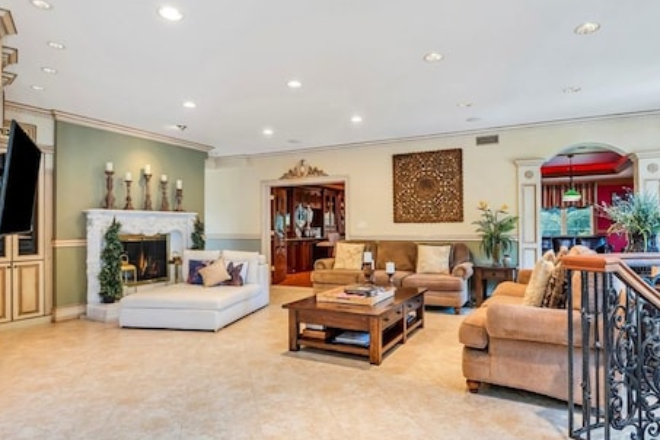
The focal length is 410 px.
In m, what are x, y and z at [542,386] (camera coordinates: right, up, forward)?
(1.41, -1.10, 2.60)

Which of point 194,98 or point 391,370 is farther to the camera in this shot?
point 194,98

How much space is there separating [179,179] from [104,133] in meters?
1.34

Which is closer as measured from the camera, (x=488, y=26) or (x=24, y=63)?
(x=488, y=26)

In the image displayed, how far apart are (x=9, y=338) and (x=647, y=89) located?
7.29 meters

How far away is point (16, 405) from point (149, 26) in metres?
2.74

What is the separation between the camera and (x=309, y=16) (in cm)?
277

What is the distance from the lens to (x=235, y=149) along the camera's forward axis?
759cm

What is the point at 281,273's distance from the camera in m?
9.08

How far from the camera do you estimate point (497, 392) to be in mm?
2862

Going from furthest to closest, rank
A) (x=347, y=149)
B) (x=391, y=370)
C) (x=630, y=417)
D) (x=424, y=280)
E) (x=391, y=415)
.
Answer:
(x=347, y=149) > (x=424, y=280) > (x=391, y=370) > (x=391, y=415) > (x=630, y=417)

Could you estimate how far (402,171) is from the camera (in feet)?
21.8

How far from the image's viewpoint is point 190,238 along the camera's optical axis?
270 inches

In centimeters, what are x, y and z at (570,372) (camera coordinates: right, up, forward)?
(139, -88, 226)

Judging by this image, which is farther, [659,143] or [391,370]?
[659,143]

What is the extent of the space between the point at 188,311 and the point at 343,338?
6.22ft

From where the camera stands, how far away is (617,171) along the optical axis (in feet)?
29.0

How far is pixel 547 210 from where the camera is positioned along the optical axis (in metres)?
10.3

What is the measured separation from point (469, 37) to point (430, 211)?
3706mm

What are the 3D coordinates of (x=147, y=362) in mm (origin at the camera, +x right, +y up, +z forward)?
(-1593, -1256, 3764)

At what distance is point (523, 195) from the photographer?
5677 millimetres

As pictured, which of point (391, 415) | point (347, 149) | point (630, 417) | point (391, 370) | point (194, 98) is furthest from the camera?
point (347, 149)

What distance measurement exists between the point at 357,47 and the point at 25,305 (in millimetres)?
4945
